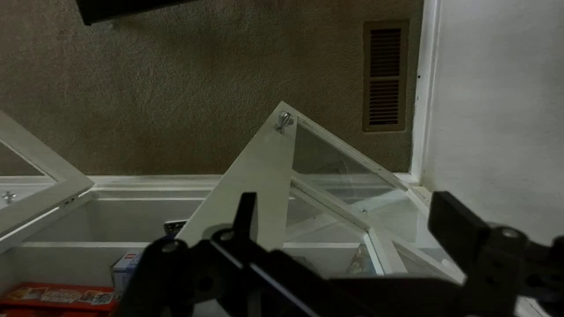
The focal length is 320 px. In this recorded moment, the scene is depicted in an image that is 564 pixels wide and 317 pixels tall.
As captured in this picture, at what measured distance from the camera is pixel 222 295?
0.115 m

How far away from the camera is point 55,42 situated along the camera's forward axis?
105.1cm

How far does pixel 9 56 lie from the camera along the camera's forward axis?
42.16 inches

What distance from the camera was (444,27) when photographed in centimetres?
88.6

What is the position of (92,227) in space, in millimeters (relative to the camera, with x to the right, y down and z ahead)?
(-644, 225, 1085)

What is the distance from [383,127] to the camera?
1.070 metres

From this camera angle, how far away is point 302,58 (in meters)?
1.025

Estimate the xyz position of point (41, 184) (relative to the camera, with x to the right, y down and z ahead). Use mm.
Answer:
(-785, 77, 1044)

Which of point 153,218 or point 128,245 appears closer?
point 128,245

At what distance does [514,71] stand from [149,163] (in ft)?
3.504

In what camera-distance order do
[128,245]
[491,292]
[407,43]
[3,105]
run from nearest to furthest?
1. [491,292]
2. [128,245]
3. [407,43]
4. [3,105]

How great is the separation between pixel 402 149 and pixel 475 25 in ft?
1.449

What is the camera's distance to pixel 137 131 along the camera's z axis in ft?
3.651

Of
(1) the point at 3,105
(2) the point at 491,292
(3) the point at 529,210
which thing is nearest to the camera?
(2) the point at 491,292

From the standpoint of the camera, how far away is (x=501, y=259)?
0.311ft

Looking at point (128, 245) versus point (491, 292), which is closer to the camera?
point (491, 292)

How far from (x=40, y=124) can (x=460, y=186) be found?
134.0 centimetres

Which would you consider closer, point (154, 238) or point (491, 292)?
point (491, 292)

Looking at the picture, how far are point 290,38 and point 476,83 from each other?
0.544 m

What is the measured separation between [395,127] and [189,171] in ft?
2.372

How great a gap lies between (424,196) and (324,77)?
0.475 metres

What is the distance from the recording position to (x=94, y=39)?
1043 mm

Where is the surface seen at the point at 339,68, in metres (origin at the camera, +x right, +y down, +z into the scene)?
(0.174, -0.293, 1.029)
